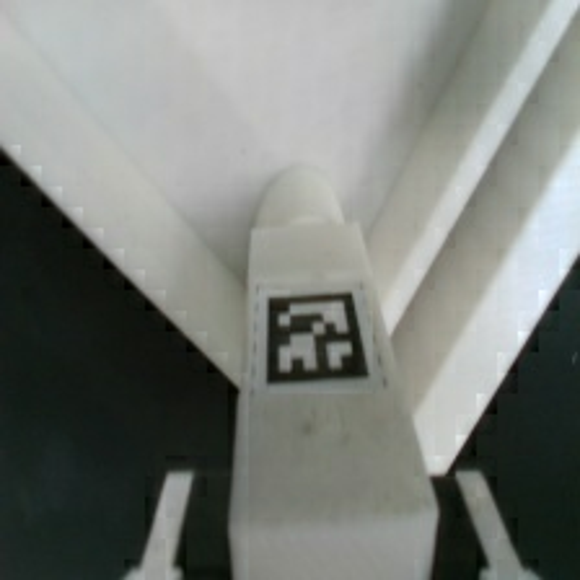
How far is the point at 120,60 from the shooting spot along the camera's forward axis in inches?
4.94

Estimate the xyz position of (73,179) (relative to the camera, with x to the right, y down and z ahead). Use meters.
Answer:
(-0.059, -0.016, 0.111)

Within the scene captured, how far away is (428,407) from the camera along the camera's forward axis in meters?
0.140

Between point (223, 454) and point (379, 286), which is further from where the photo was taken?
point (223, 454)

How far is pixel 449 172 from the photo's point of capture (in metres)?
0.121

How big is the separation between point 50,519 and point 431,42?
178mm

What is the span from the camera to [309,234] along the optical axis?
0.106 m

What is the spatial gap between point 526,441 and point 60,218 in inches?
7.79

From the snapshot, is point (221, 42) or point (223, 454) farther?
point (223, 454)

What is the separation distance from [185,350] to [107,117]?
0.176ft

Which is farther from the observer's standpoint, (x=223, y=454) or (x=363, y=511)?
(x=223, y=454)

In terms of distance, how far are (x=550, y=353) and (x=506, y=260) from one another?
0.218 ft

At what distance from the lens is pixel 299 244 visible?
0.339 feet

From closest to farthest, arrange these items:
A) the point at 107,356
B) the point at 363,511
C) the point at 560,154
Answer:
1. the point at 363,511
2. the point at 560,154
3. the point at 107,356

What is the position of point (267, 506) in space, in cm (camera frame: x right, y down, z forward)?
(-0.4, 1.9, 6.3)

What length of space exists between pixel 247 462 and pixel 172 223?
0.080 metres

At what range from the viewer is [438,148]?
0.424 feet

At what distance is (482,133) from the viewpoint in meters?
0.118

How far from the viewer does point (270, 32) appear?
129 mm

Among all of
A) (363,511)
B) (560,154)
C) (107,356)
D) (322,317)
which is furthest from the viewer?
(107,356)

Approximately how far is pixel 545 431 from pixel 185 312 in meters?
0.164

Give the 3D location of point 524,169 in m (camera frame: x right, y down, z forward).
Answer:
(0.075, -0.021, 0.134)

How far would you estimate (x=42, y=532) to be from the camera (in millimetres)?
168
